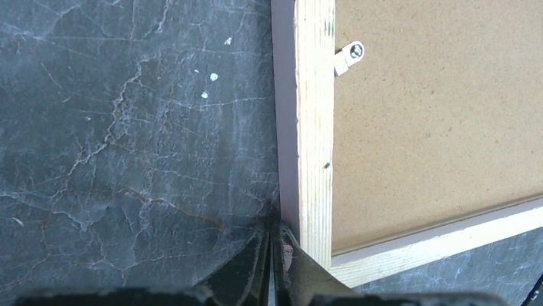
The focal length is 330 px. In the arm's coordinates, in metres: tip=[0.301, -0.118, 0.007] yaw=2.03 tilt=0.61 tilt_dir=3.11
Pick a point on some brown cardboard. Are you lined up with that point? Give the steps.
Brown cardboard: at (464, 98)
Where the gripper would land if lowered vertically: (268, 225)
Error right in the image ≈ 0.104 m
Error up in the image ≈ 0.054 m
Image right, in the arm's axes = (cos(yaw), sin(yaw)) = (cos(2.03), sin(2.03)) = (-0.443, 0.896)
Image up, in the arm's axes = (-sin(yaw), cos(yaw)) = (-0.896, -0.443)
Move = error right · image right + error up · image up = 0.104 · (-0.443, 0.896) + 0.054 · (-0.896, -0.443) = (-0.094, 0.069) m
Target = tip + move = (0.301, -0.118) + (-0.094, 0.069) = (0.207, -0.049) m
Length of the move = √((-0.094)² + 0.069²) = 0.117 m
Lined up (within 0.02 m)? 0.117 ≥ 0.02, so no
